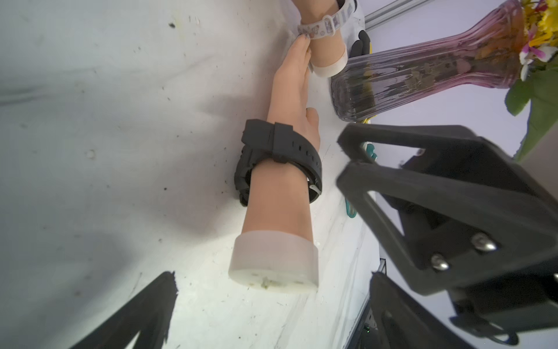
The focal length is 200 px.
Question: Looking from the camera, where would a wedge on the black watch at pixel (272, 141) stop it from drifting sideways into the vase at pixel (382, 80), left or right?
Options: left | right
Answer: right

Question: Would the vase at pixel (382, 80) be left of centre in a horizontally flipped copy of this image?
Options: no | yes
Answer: yes

